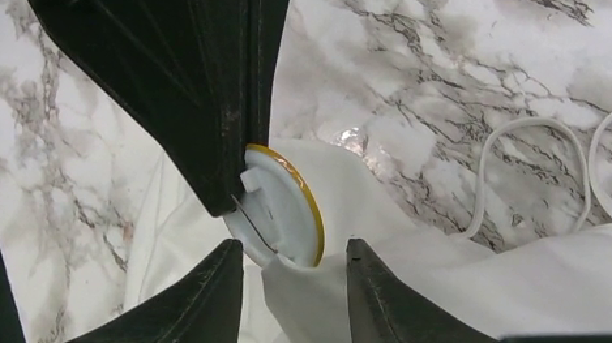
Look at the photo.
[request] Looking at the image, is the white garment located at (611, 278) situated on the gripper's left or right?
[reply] right
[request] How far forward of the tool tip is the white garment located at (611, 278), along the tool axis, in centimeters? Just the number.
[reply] 2.5
